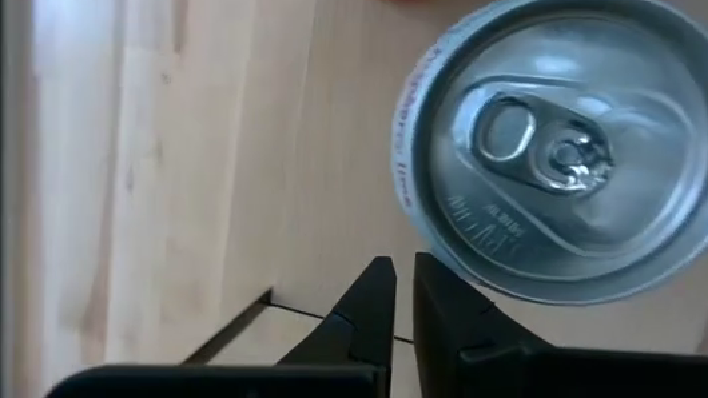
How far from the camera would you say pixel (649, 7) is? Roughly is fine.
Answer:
0.10m
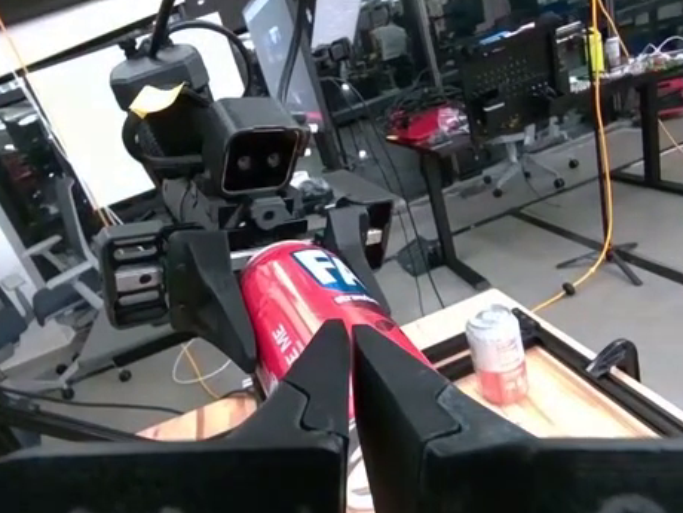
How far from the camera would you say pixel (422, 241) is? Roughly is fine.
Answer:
3.07m
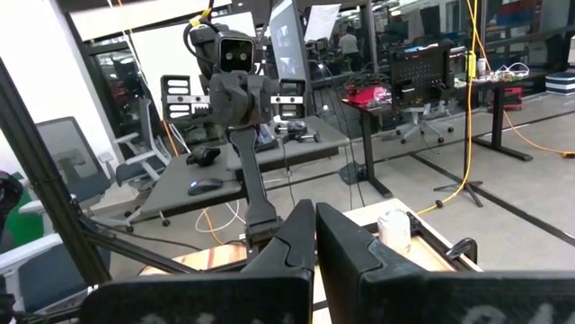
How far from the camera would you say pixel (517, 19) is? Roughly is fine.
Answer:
3.96m
